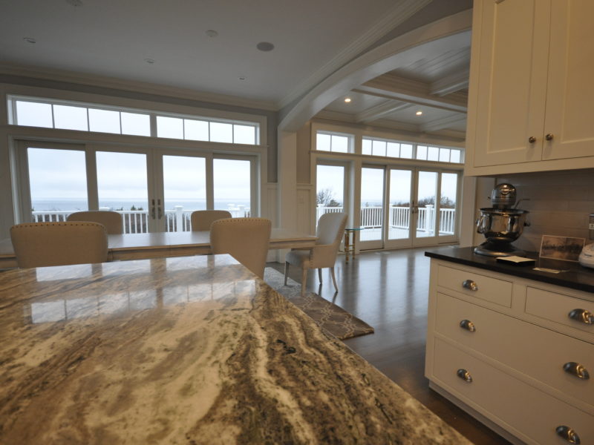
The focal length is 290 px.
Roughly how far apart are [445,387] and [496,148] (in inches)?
51.3

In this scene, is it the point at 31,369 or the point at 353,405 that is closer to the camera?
the point at 353,405

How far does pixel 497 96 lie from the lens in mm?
1463

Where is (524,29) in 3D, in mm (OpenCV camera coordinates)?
(1064, -904, 1342)

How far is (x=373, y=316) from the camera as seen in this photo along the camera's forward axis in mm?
2709

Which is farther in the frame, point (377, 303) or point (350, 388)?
point (377, 303)

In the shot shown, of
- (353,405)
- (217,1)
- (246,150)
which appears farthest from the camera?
(246,150)

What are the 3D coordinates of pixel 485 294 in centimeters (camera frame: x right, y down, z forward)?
(89, 34, 136)

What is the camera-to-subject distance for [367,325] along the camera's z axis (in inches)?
98.3

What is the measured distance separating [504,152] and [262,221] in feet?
5.27

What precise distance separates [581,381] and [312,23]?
3020 mm

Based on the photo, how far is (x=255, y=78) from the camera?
12.4 feet

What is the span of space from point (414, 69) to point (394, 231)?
3.51 m

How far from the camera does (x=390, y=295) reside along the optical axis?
3.29m

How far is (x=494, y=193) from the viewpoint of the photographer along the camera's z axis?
60.1 inches

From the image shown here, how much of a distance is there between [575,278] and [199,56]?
366 centimetres

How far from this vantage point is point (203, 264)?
1.14 meters

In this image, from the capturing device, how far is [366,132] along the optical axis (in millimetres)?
5547

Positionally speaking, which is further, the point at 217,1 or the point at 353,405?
the point at 217,1

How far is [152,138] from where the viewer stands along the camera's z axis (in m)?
4.08

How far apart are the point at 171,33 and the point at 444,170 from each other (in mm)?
5968

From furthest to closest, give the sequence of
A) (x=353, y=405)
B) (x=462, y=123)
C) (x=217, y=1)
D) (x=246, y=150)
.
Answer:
1. (x=462, y=123)
2. (x=246, y=150)
3. (x=217, y=1)
4. (x=353, y=405)

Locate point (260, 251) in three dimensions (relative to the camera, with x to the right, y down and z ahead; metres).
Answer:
(-0.30, 0.24, 2.36)
